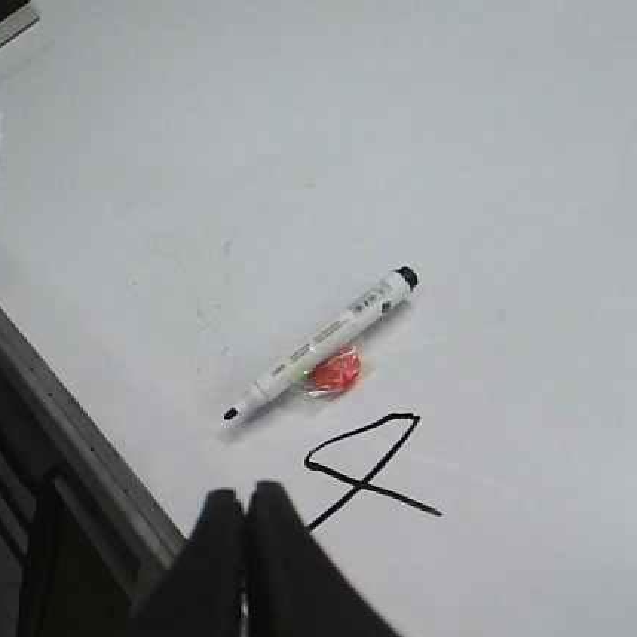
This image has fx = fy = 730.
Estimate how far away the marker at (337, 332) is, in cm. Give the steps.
Physical size ≈ 13.4 cm
Edges: (229, 419), (414, 273)
Size in pixels = sqrt((414 - 229)^2 + (419 - 273)^2) = 236 px
Depth = focal length * physical size / size in pixels = 730 * 13.4 / 236 = 41.4 cm
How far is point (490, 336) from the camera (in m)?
0.381
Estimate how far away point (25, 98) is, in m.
0.745
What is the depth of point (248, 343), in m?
0.444
